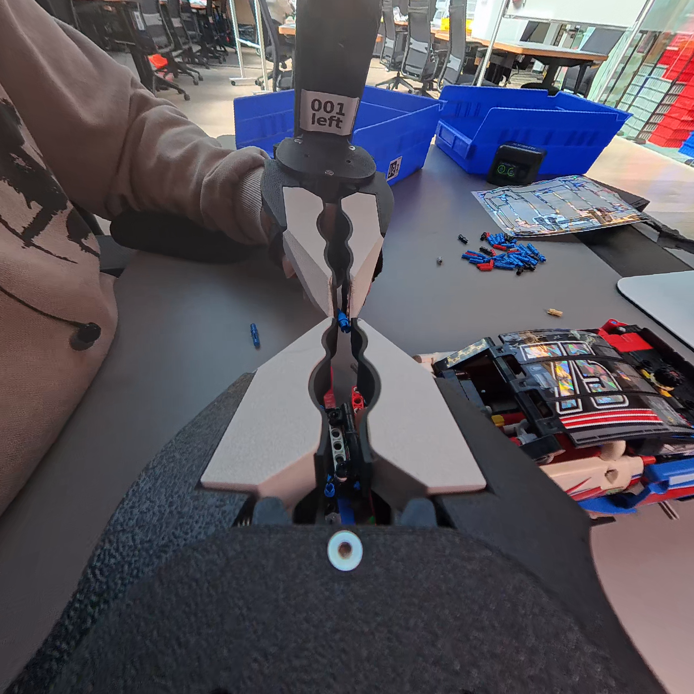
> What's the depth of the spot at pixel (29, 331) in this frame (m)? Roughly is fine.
Its depth is about 0.18 metres.
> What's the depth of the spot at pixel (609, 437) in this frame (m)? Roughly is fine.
Its depth is about 0.14 metres.
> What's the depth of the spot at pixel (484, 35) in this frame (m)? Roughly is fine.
Its depth is about 3.05 metres.
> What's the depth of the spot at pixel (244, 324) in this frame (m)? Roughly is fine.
Its depth is about 0.27 metres.
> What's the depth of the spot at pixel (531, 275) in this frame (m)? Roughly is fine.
Its depth is about 0.35 metres.
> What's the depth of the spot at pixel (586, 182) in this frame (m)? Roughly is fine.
Its depth is about 0.48 metres.
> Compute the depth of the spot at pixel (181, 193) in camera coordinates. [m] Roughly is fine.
It's roughly 0.30 metres from the lens.
